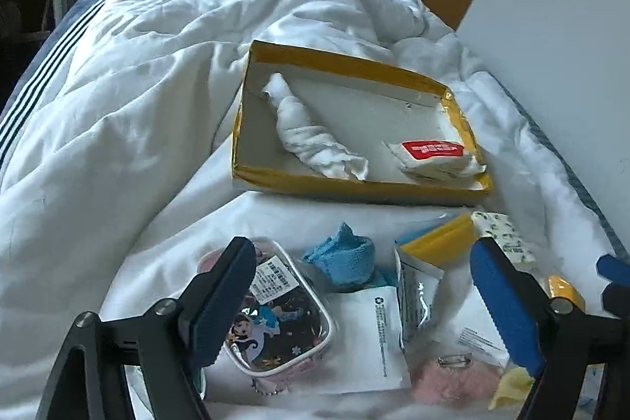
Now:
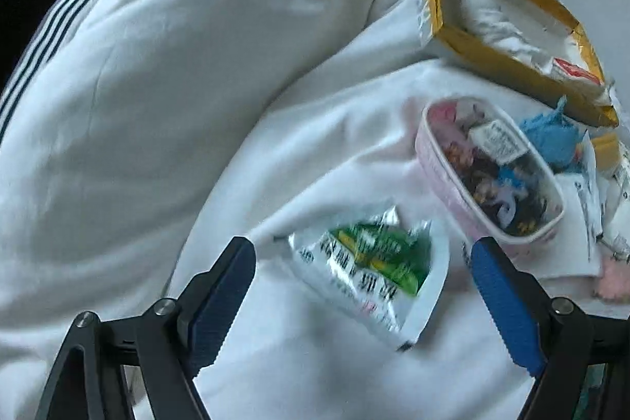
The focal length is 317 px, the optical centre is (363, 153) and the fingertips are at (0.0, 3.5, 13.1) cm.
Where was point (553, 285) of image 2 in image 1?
[343, 399]
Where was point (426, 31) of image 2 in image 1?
[231, 171]
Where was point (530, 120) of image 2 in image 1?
[317, 247]
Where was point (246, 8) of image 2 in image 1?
[94, 178]
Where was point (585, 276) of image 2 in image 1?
[383, 390]
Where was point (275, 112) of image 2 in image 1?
[132, 255]
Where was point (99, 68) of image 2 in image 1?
[10, 234]
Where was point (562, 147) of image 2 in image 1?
[352, 267]
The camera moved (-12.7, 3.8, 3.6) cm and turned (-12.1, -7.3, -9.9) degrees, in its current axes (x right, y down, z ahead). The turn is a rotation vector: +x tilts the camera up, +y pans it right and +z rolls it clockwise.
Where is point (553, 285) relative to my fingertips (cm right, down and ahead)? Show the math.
In image 1: (343, 399)
Lens distortion: too large to triangulate
Estimated depth ≈ 15.4 cm
Right of the camera ≈ 11.4 cm
Down from the camera ≈ 7.9 cm
From the fingertips = (right, down, depth) - fingertips = (11.4, 7.9, 15.4) - (0.0, 3.5, 13.1) = (11.4, 4.4, 2.3) cm
Is that point where the fingertips would close? no
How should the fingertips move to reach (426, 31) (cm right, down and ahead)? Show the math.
In image 1: (231, 171)
Lens distortion: too large to triangulate
Estimated depth ≈ 23.2 cm
Right of the camera ≈ 4.9 cm
Down from the camera ≈ -9.6 cm
From the fingertips = (right, down, depth) - fingertips = (4.9, -9.6, 23.2) - (0.0, 3.5, 13.1) = (4.9, -13.1, 10.1) cm
Is that point where the fingertips would close? no
